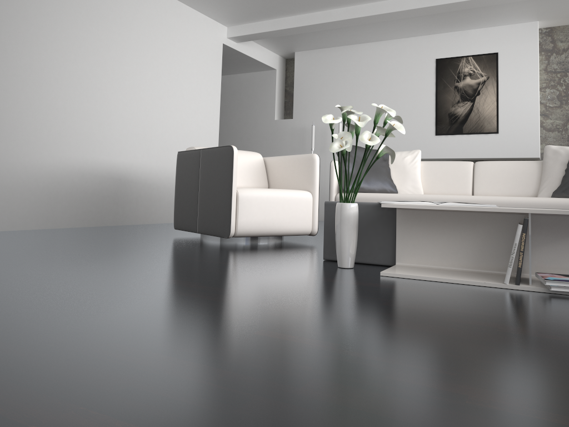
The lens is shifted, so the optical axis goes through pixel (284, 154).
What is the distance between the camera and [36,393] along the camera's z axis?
0.80 metres

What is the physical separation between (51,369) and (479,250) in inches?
73.9

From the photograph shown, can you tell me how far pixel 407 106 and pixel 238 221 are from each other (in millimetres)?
3962

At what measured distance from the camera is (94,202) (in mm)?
4489

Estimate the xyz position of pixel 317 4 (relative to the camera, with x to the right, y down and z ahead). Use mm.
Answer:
(366, -1696, 5514)

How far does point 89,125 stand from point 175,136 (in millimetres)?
1159

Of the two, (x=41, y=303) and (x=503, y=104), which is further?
(x=503, y=104)

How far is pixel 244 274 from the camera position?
2.07m

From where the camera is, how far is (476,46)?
6.13 metres

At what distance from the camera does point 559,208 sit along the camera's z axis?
3.46 m

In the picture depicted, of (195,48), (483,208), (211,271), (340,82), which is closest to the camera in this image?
(483,208)

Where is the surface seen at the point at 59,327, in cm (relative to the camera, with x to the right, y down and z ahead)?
(-55, 42, 119)

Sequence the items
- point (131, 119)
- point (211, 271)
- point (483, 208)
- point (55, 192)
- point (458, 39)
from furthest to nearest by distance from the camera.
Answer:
point (458, 39), point (131, 119), point (55, 192), point (211, 271), point (483, 208)

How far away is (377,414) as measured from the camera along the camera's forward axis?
0.77 m

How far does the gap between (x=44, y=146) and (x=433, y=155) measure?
448 centimetres

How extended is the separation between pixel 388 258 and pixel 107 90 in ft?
10.8

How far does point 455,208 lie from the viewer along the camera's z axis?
2.03 m

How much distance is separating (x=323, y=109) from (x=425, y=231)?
4.83m

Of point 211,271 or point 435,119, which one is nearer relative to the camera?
point 211,271

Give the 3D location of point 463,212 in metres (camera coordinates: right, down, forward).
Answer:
(0.83, 0.27, 2.28)

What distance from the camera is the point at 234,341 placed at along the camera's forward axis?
1.13 metres

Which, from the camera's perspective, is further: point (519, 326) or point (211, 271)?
point (211, 271)

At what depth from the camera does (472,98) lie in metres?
6.09
